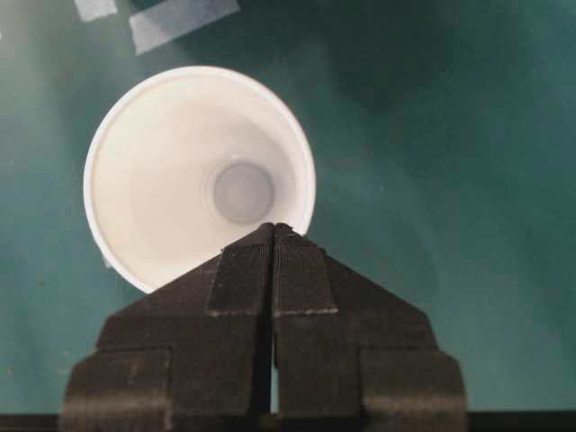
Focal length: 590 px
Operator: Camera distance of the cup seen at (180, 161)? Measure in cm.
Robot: I'd estimate 22.0 cm.
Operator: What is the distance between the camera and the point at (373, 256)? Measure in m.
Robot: That's 0.242 m.
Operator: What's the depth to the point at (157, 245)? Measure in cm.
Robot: 20.4 cm, roughly.
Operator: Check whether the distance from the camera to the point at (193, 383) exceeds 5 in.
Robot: no
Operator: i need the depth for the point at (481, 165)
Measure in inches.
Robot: It's roughly 9.4 in from the lens.
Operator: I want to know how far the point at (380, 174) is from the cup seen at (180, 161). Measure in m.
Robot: Looks like 0.081 m.
